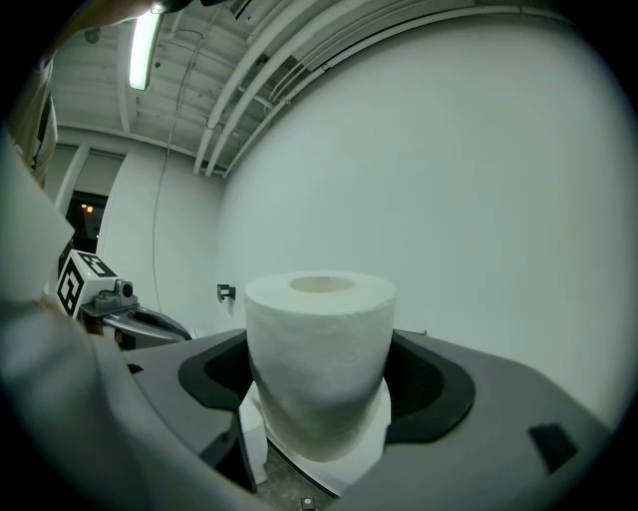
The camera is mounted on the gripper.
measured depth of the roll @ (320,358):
61 millimeters
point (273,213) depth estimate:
741 millimeters
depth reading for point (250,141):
1217 millimeters
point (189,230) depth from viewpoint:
1579 millimeters
